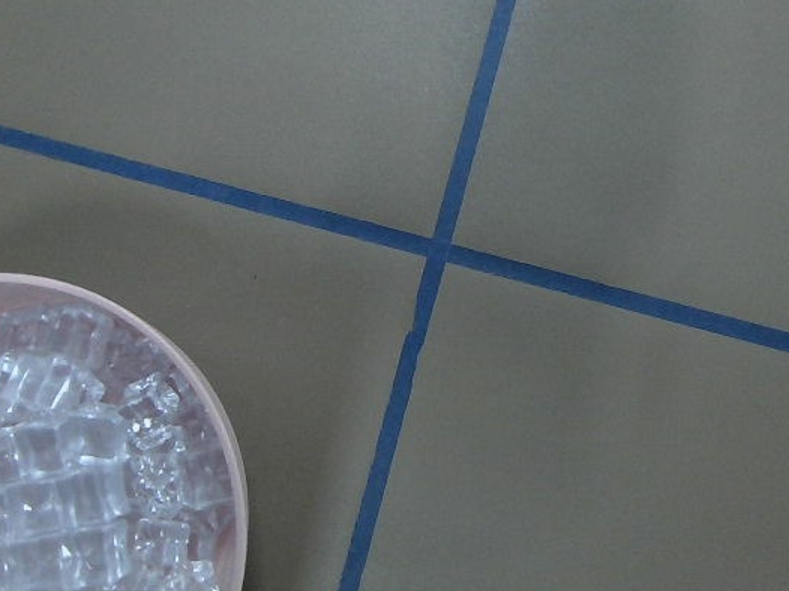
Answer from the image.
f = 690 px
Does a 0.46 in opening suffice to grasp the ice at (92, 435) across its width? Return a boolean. false
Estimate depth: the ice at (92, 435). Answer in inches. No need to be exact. The ice at (92, 435) sits about 12 in away.
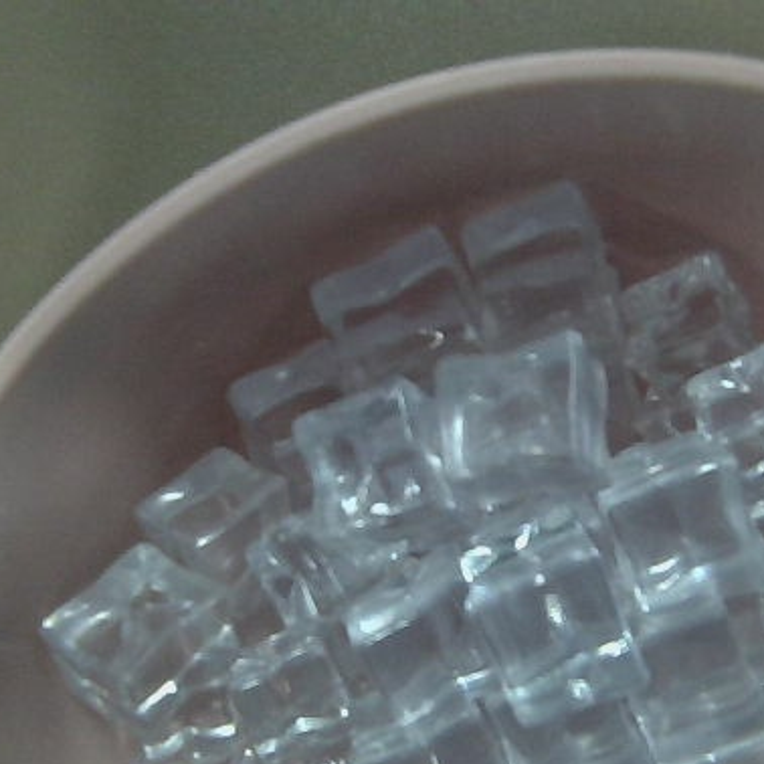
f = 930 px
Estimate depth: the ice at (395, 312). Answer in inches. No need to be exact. The ice at (395, 312) sits about 6 in away.
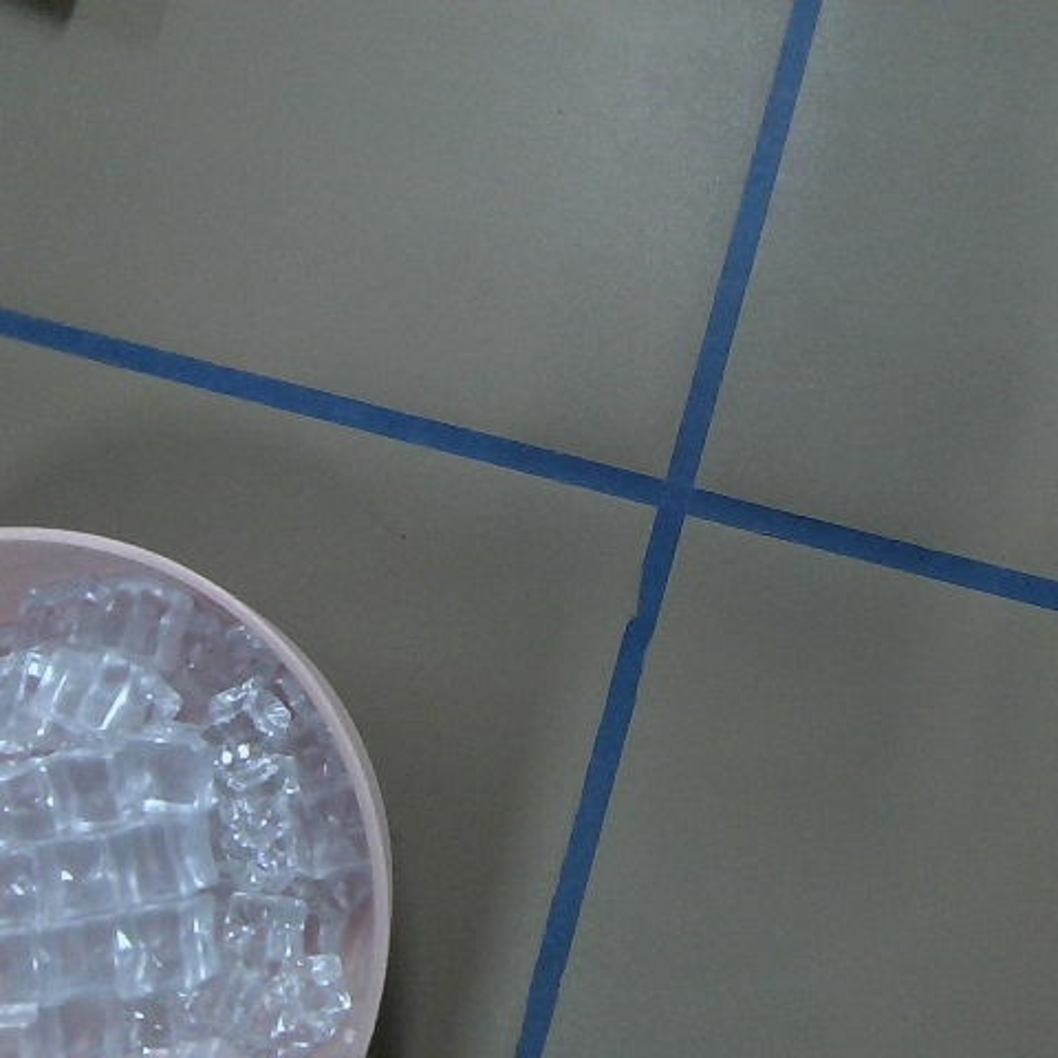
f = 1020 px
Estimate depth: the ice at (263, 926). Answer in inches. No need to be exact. The ice at (263, 926) sits about 12 in away.
